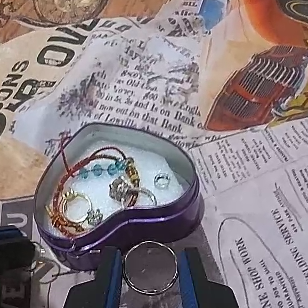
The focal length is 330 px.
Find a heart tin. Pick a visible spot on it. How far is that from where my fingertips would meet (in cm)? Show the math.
Where the fingertips would meet: at (147, 268), depth ≈ 12.9 cm
Heart tin: at (155, 222), depth ≈ 18.4 cm
Ahead = object depth - fingertip depth = 18.4 - 12.9 = 5.5 cm
Right of the fingertips ≈ 0.5 cm
Down from the fingertips ≈ -1.1 cm
Straight-line distance = √(ahead² + right² + down²) = √(5.5² + 0.5² + (-1.1)²) = 5.6 cm
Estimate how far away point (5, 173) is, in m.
0.244
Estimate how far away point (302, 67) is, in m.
0.315
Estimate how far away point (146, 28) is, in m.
0.359
